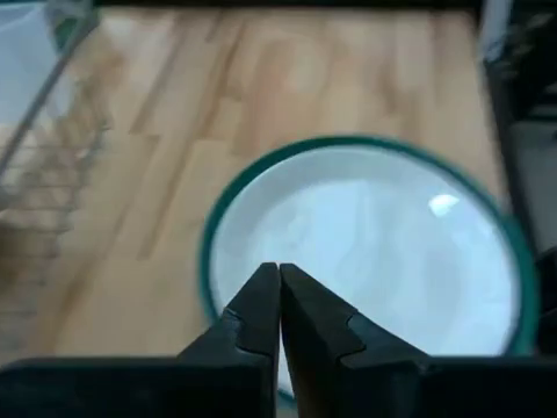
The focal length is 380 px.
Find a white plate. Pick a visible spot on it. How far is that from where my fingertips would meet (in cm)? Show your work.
Where the fingertips would meet: pixel (279, 278), depth ~ 11.0 cm
White plate: pixel (348, 207), depth ~ 33.7 cm
Ahead = object depth - fingertip depth = 33.7 - 11.0 = 22.7 cm
Right of the fingertips ~ 8.3 cm
Down from the fingertips ~ -2.4 cm
Distance = sqrt(ahead**2 + right**2 + down**2) = sqrt(22.7**2 + 8.3**2 + (-2.4)**2) = 24.3 cm
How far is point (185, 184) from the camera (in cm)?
39.4
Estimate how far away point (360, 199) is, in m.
0.339
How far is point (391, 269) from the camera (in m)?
0.300
